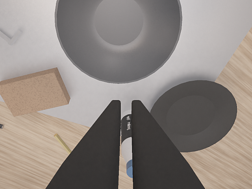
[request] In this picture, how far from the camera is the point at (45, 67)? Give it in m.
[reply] 0.394
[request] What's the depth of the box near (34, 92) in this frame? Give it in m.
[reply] 0.392
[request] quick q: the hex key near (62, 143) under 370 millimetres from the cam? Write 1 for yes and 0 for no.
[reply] 0
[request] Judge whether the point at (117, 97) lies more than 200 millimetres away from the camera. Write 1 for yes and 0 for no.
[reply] 1
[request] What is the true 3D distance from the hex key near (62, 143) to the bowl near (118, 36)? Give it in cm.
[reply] 26.4
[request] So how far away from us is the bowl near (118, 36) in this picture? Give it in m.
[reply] 0.367
